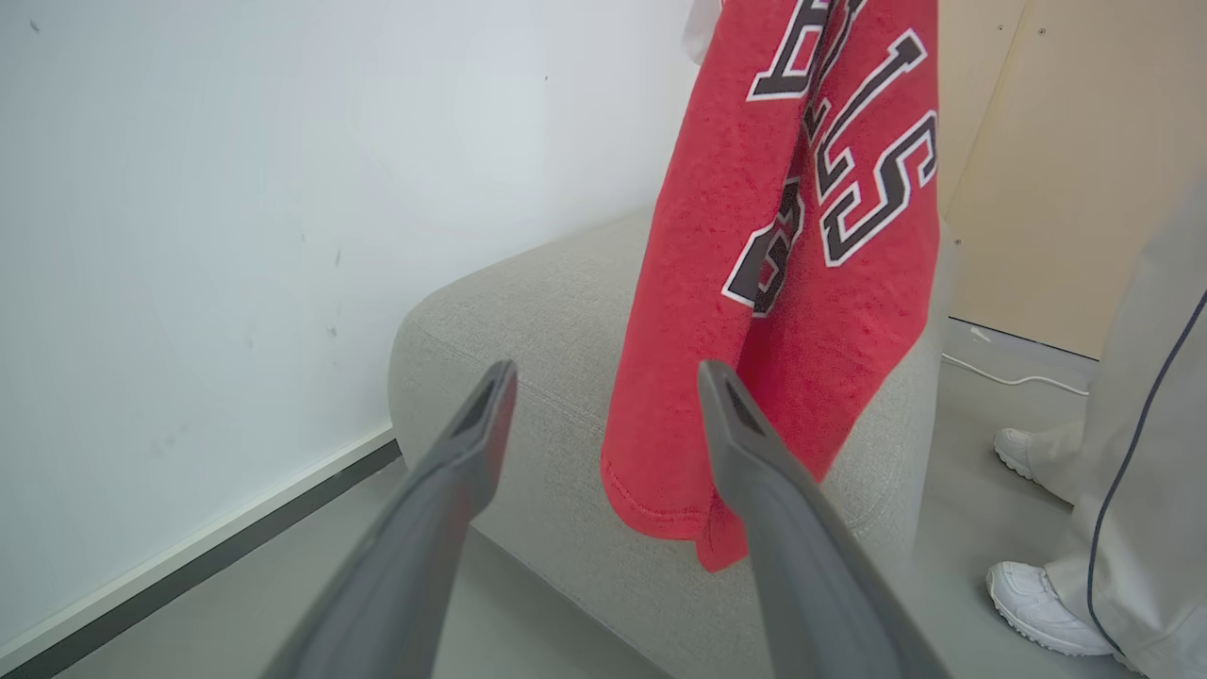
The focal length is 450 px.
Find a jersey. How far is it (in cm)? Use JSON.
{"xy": [801, 283], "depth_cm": 19.9}
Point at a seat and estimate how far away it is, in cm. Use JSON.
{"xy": [527, 311], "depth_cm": 46.0}
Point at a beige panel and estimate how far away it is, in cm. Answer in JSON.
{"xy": [1055, 169], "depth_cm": 114.9}
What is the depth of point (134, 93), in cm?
36.4
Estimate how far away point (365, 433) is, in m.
0.712
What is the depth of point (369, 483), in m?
0.669
